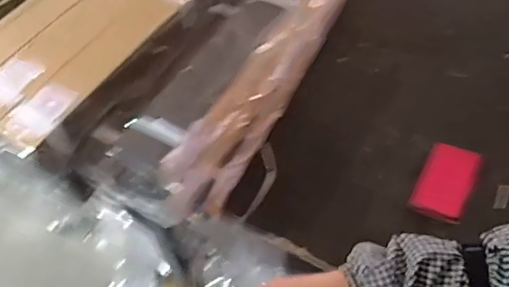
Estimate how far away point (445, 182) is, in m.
0.908
